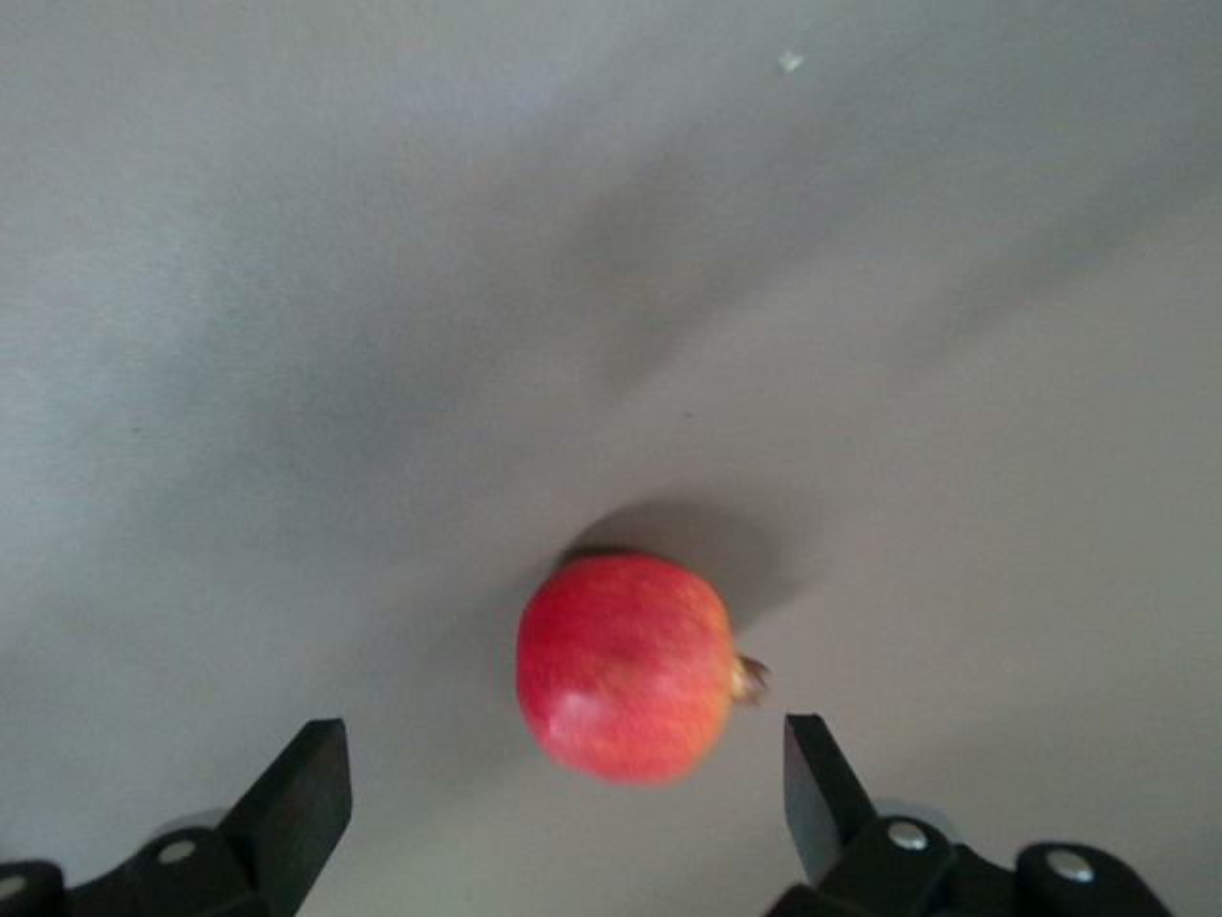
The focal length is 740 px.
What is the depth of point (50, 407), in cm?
23.2
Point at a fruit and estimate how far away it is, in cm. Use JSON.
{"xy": [627, 669], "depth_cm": 22.5}
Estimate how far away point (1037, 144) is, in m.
0.214
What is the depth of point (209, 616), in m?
0.278
